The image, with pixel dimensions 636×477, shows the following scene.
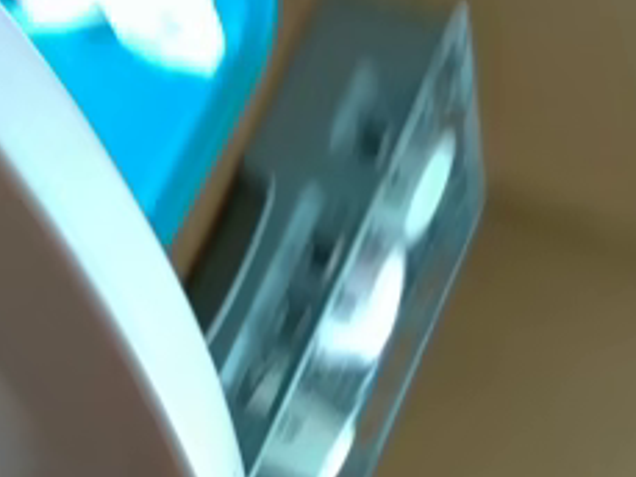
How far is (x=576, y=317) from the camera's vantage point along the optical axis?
4.092ft

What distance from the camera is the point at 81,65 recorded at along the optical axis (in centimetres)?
42.2

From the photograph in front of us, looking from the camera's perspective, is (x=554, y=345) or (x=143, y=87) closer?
(x=143, y=87)

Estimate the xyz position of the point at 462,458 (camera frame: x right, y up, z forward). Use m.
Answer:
(0.191, -0.296, 1.220)

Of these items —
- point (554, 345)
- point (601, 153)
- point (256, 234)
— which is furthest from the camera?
point (554, 345)

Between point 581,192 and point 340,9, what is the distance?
0.609 m

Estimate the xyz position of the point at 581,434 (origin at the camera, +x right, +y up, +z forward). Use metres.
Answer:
(0.344, -0.258, 1.209)

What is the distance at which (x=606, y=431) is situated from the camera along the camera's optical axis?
3.957ft

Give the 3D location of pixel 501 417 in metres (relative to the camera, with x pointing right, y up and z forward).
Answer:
(0.243, -0.241, 1.228)

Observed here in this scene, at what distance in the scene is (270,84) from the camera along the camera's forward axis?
0.646 meters

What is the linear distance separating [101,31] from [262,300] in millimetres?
251

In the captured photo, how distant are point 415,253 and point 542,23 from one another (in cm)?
25.9

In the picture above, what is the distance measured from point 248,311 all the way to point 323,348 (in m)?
0.147

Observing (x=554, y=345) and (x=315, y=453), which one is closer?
(x=315, y=453)

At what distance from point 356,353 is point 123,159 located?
342 mm

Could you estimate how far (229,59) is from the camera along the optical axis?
1.826 feet

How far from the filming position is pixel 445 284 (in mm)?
1071

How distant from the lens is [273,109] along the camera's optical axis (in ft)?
2.133

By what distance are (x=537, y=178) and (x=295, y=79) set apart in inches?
23.90

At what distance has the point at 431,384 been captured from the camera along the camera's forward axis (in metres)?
1.252

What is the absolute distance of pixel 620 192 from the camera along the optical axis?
3.666 feet

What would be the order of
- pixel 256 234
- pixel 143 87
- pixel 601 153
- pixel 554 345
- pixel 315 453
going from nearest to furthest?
pixel 143 87 → pixel 256 234 → pixel 315 453 → pixel 601 153 → pixel 554 345
